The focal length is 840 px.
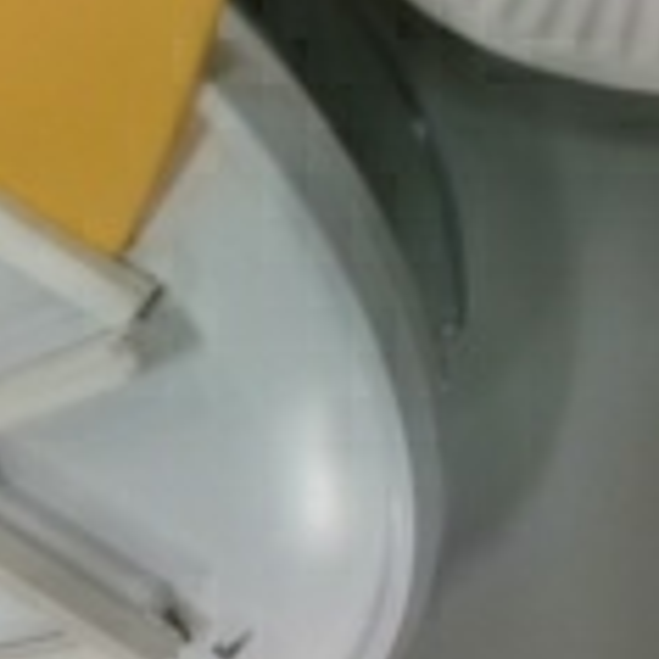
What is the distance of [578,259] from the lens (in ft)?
0.77

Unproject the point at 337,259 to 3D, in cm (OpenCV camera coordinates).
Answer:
(0.1, -1.2, 14.9)

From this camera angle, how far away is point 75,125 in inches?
6.15

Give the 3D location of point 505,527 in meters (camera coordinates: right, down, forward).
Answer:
(0.059, 0.067, 0.282)

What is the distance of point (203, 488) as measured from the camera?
0.20m

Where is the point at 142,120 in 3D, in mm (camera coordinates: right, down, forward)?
(-32, -36, 149)

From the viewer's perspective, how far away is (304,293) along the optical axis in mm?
160

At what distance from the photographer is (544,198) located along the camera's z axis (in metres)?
0.23

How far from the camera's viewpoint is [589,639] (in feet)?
0.94

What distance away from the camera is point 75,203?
0.17 meters

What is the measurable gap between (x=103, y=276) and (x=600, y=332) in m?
0.14

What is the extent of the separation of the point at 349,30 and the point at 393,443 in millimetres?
116

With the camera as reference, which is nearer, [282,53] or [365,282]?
[365,282]

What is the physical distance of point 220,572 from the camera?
0.680ft

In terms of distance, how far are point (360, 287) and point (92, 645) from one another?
11.6 cm

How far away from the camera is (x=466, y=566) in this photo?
0.29 meters

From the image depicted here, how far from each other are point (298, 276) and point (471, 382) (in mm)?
119

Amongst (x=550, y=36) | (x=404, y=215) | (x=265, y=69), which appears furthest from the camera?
(x=404, y=215)

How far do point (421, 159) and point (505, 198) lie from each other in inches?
1.01

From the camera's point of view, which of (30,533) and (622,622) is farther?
(622,622)

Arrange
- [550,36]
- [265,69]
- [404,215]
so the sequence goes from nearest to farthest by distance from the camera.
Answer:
1. [265,69]
2. [550,36]
3. [404,215]

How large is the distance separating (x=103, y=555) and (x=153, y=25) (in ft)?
0.43
